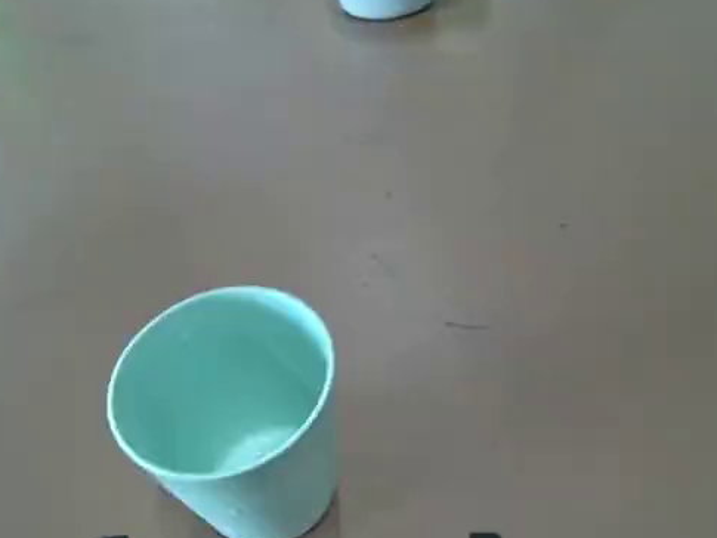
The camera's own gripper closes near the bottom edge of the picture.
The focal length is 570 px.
**Align with the cup located at (x=219, y=407): left or right?**
Left

**Given the wrist camera frame, should the end effector be moved up or down to point directly at the cup located at (x=219, y=407)?**
Up

**Estimate the camera's range to the cup located at (x=219, y=407). (in inches) No need to be exact.**
10 inches

